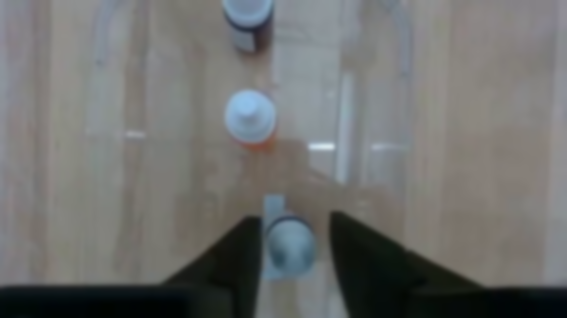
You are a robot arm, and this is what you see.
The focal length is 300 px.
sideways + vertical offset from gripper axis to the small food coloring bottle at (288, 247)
left by 0.003 m; down by 0.004 m
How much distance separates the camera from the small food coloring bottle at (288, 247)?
0.102 m
